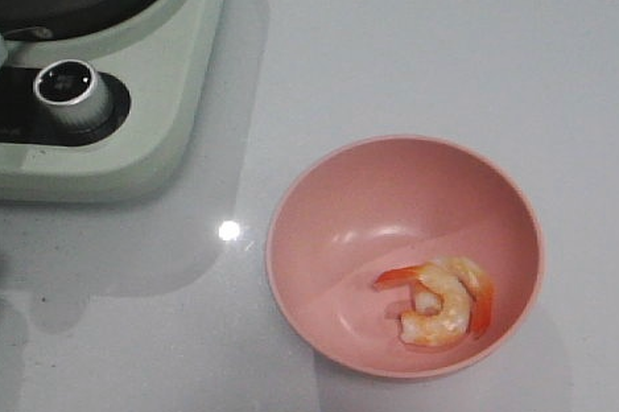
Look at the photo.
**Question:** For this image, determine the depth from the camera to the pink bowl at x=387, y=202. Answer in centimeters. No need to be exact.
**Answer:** 37 cm

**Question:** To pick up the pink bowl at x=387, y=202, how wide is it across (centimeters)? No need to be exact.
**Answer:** 13 cm

